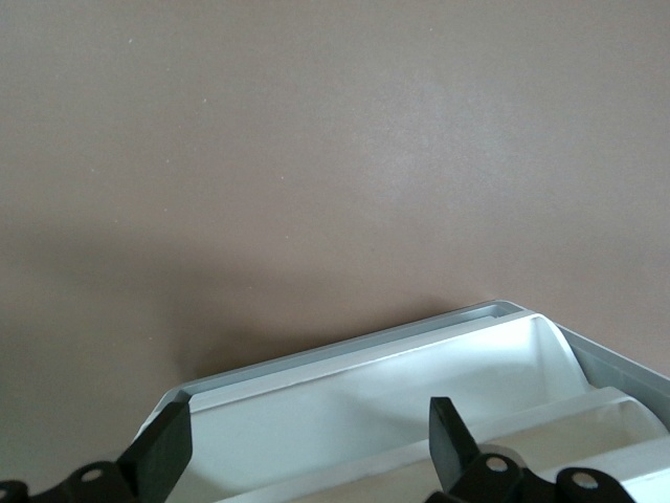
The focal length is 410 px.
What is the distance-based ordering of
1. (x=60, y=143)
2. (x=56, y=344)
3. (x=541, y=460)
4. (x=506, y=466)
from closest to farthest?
(x=506, y=466) < (x=541, y=460) < (x=60, y=143) < (x=56, y=344)

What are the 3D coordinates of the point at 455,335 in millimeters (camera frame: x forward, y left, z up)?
(238, -69, -47)

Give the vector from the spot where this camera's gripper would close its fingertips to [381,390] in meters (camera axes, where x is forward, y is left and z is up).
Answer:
(0.075, -0.036, -0.017)

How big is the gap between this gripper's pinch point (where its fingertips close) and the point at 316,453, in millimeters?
97

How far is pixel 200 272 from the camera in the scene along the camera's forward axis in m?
0.316

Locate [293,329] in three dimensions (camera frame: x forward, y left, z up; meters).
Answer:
(0.329, 0.036, -0.060)

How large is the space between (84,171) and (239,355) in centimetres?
18.2

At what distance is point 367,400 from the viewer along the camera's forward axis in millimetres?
240

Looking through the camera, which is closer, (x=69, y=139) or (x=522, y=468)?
(x=522, y=468)

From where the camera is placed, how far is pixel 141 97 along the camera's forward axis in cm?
29.1

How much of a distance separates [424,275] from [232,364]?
17.2 centimetres

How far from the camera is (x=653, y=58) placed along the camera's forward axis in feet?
1.028

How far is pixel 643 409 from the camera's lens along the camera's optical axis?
0.559 ft

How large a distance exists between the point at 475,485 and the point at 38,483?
0.393 meters

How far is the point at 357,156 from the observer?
1.017 ft

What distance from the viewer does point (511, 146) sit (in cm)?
31.7

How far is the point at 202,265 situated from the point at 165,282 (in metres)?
0.032

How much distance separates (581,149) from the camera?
0.322 meters

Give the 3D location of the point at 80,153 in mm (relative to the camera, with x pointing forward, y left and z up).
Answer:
(295, 189, 75)

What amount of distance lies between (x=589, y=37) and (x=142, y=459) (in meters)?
0.386

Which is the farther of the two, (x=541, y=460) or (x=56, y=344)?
(x=56, y=344)

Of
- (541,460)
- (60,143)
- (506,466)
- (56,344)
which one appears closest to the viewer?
(506,466)

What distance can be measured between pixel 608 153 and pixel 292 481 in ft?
1.094

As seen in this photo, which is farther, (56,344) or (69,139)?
(56,344)

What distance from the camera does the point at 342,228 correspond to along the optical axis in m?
0.319

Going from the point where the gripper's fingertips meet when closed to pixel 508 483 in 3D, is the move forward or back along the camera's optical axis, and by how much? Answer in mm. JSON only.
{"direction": "back", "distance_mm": 68}

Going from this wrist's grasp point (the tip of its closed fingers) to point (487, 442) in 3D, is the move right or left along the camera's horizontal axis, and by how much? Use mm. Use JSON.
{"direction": "right", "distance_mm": 74}
